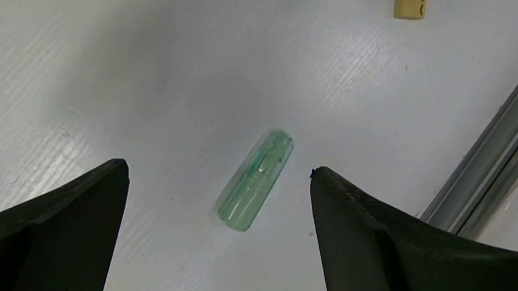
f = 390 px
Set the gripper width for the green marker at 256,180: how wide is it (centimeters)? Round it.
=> 3 centimeters.
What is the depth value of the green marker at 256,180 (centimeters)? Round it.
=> 30 centimeters.
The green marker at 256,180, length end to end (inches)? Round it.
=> 3 inches.
